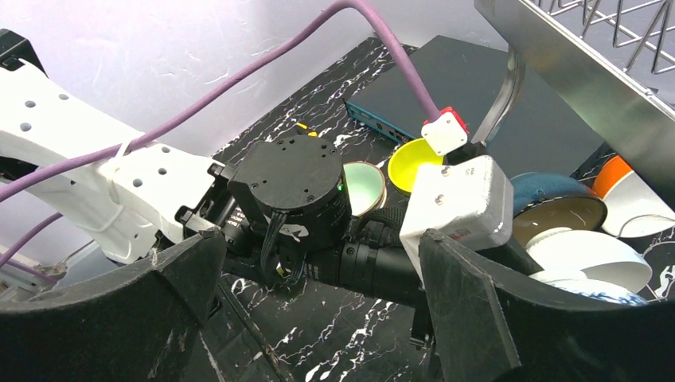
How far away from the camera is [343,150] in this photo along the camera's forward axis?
0.712 m

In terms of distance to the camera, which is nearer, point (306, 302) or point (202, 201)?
point (202, 201)

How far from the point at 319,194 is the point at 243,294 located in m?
0.432

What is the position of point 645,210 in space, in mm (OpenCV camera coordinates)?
(369, 19, 409)

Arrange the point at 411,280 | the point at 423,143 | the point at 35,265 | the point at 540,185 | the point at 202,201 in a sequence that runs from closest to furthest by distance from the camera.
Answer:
the point at 411,280 < the point at 202,201 < the point at 540,185 < the point at 423,143 < the point at 35,265

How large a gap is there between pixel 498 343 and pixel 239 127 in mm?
860

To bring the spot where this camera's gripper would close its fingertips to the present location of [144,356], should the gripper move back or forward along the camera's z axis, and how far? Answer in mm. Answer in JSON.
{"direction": "back", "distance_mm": 63}

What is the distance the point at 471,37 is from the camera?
0.778 meters

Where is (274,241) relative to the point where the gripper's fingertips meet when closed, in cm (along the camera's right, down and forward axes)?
(-3.3, 1.2, 7.2)

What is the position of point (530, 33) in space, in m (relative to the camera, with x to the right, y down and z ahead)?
(0.111, -0.093, 0.196)

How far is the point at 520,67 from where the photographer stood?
301 mm

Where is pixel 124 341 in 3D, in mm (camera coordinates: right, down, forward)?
(-49, 33, 78)

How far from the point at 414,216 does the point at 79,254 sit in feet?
2.756

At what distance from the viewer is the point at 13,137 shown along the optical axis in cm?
24.2

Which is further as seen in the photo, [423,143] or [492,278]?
[423,143]

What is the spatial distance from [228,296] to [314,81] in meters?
0.599

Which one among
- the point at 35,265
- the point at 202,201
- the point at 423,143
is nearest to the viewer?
the point at 202,201

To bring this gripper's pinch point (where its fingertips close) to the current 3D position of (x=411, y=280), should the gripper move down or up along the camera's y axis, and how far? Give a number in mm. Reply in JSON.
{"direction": "down", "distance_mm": 39}

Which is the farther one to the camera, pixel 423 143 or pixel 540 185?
pixel 423 143

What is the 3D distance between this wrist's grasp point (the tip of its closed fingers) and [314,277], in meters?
0.117

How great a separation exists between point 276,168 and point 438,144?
0.309ft

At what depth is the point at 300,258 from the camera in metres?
0.245

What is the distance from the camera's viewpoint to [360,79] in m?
0.863

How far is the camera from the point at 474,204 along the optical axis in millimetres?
156

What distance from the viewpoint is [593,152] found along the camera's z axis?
0.489 meters

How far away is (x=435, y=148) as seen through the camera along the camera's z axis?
0.190 metres

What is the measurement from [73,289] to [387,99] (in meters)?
0.683
